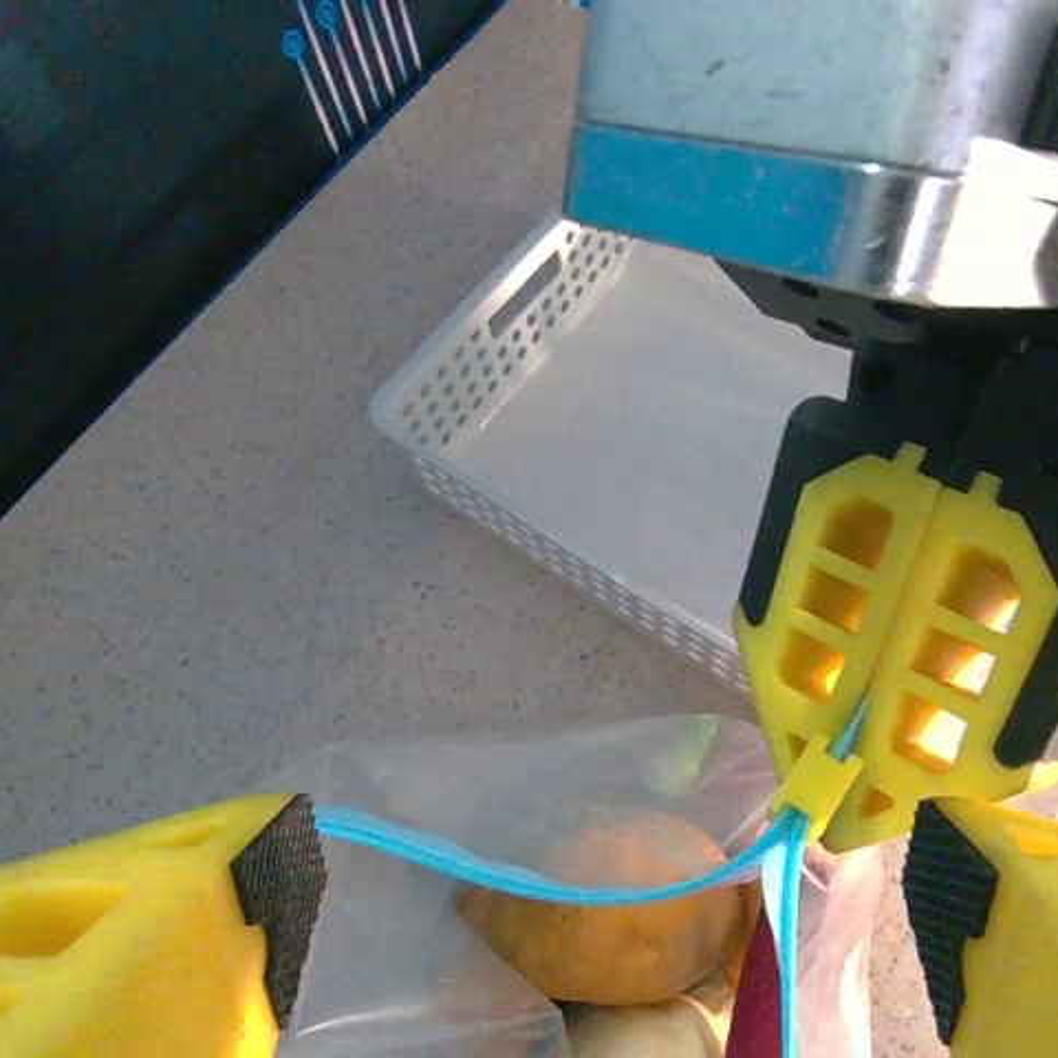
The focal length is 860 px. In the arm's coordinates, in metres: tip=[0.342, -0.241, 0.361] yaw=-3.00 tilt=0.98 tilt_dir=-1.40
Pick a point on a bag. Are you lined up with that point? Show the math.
Bag: pixel (404, 981)
Where the gripper would land if it went straight down: (638, 953)
Error right in the picture ≈ -0.110 m
Error up in the picture ≈ -0.010 m
Picture right, in the arm's axes = (cos(yaw), sin(yaw)) = (cos(-3.00), sin(-3.00)) = (-0.990, -0.141)
Picture up, in the arm's axes = (-sin(yaw), cos(yaw)) = (0.141, -0.990)
Move = error right · picture right + error up · picture up = -0.110 · (-0.990, -0.141) + (-0.010) · (0.141, -0.990) = (0.107, 0.025) m
New position = tip + move = (0.342, -0.241) + (0.107, 0.025) = (0.449, -0.216) m
Distance to move = √(0.107² + 0.025²) = 0.110 m
Lined up (within 0.02 m)? 0.110 ≥ 0.02, so no
